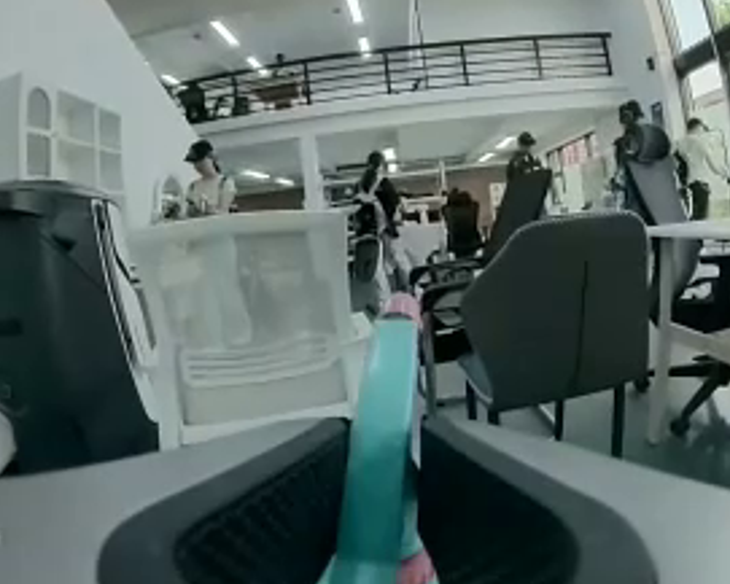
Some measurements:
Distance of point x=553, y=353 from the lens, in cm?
80.1 cm
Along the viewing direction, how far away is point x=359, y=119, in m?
5.453 m
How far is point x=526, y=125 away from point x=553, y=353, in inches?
215.7 in
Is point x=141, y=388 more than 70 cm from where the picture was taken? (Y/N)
Y
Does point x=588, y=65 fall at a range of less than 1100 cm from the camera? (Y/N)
Y
